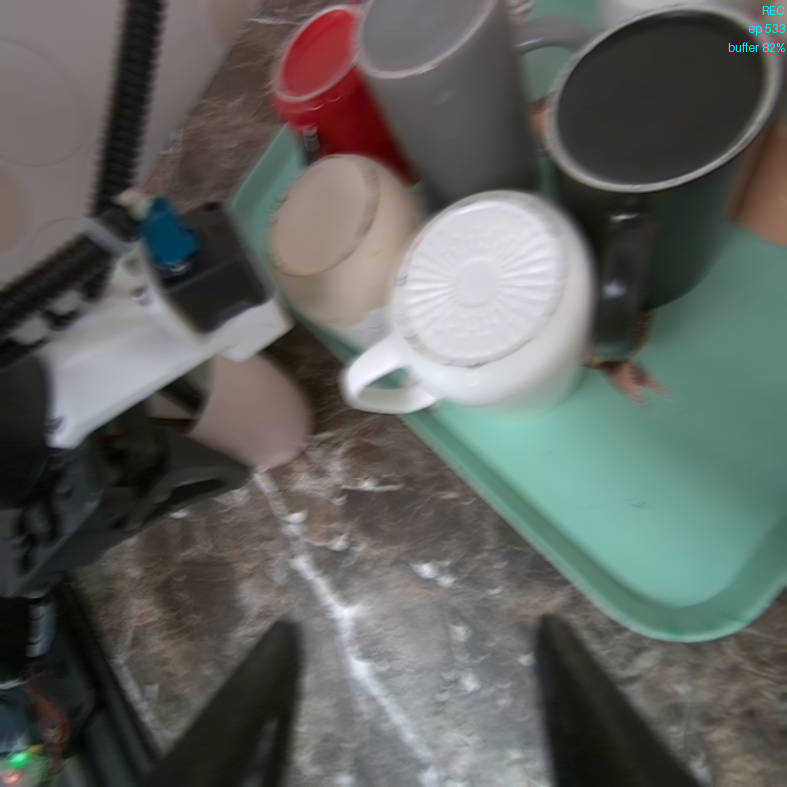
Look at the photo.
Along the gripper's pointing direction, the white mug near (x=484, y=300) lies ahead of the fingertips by 120 millimetres.
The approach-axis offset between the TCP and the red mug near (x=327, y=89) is 248 millimetres.
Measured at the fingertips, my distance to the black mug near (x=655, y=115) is 189 millimetres.
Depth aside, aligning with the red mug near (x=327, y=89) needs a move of 51 millimetres left and 119 millimetres up.
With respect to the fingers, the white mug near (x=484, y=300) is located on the right.
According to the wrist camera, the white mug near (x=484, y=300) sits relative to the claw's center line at 35 millimetres up.
